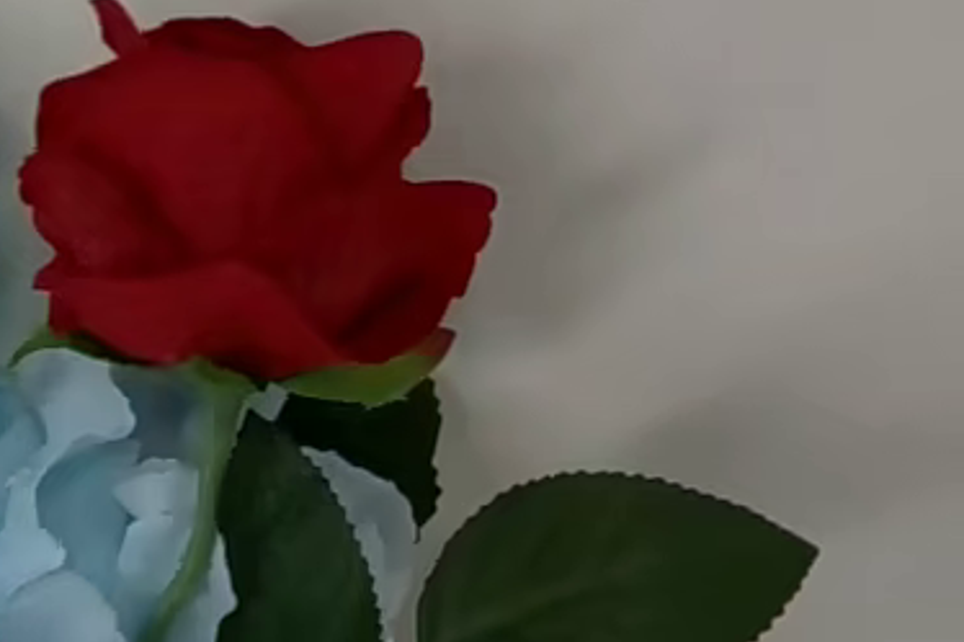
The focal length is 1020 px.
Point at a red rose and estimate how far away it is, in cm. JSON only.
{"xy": [256, 199], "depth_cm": 16.0}
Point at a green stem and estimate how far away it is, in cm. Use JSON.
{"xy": [225, 406], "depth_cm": 18.6}
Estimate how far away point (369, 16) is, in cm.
21.4
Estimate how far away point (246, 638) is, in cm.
19.1
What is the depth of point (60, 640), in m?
0.185
